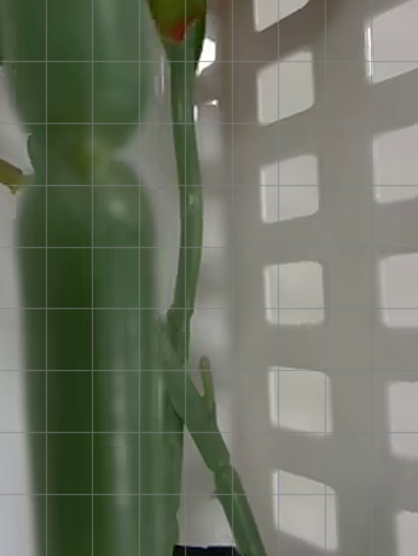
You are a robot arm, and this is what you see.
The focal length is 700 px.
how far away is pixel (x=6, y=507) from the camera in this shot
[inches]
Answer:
6.1 inches.
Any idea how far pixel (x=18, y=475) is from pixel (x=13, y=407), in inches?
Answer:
0.6 inches.
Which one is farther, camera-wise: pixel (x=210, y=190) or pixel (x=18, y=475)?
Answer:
Pixel (x=210, y=190).
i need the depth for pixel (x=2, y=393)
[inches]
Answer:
6.1 inches.
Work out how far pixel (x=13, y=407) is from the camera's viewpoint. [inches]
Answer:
6.2 inches.
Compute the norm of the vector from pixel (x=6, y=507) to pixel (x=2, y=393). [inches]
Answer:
1.0 inches.
